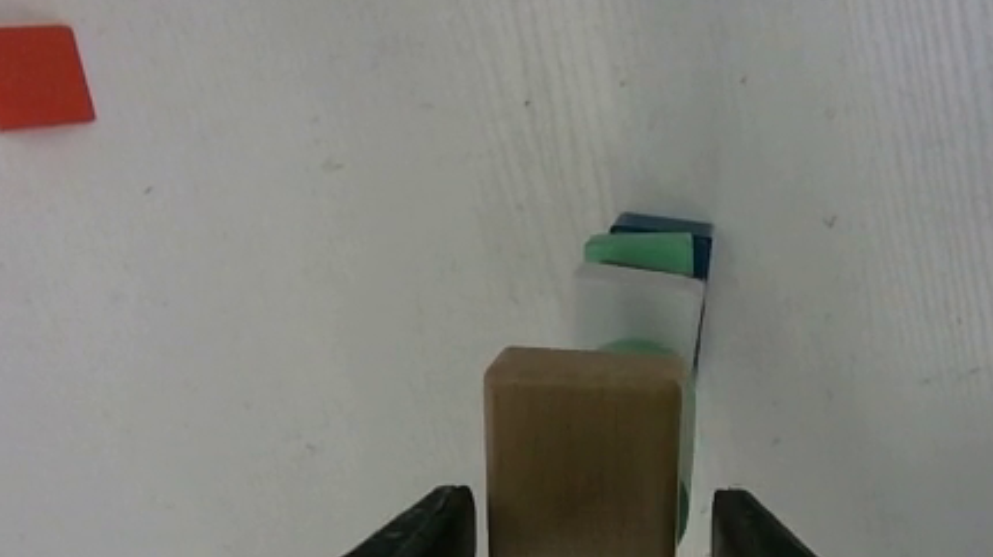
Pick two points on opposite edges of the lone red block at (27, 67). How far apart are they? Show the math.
True span: about 3.1 cm
Edges: (23, 27), (34, 130)
Span in pixels = sqrt((34 - 23)^2 + (130 - 27)^2) = 104 px
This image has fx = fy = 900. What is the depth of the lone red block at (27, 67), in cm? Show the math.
Depth = focal length * true span / span in pixels = 900 * 3.1 / 104 = 26.8 cm
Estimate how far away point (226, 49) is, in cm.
28.3
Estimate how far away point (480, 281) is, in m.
0.30
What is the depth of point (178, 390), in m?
0.32
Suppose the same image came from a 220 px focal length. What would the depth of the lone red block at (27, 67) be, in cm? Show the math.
Depth = focal length * true span / span in pixels = 220 * 3.1 / 104 = 6.6 cm
